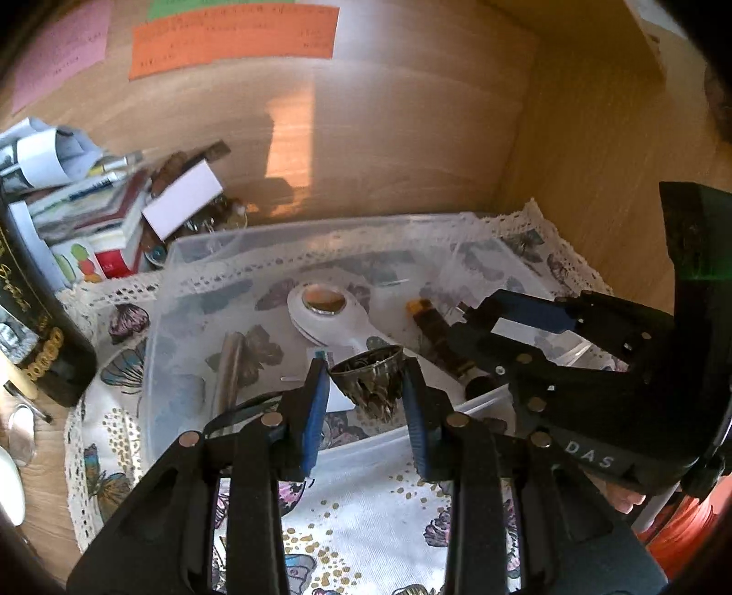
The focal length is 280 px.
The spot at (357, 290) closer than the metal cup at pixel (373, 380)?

no

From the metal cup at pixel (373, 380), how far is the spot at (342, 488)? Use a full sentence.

distance from the metal cup at pixel (373, 380) to the spot at (342, 488) is roughly 8.1 cm

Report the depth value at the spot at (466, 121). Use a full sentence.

The distance from the camera to the spot at (466, 121) is 31.6 cm.

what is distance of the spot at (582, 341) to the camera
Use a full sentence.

The z-distance from the camera to the spot at (582, 341) is 14.5 cm.

